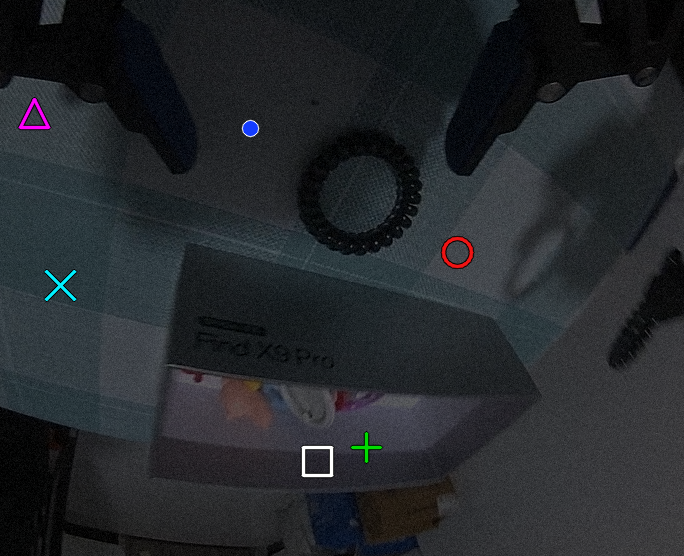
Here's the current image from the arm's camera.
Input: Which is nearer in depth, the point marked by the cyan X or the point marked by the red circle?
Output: The point marked by the cyan X.
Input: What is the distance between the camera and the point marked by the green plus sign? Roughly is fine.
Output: 22 centimetres.
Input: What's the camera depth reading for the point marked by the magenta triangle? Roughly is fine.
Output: 9 centimetres.
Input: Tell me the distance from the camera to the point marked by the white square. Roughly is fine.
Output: 19 centimetres.
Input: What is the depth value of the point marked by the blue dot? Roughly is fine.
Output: 12 centimetres.
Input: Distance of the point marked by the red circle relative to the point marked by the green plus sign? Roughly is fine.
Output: 13 centimetres.
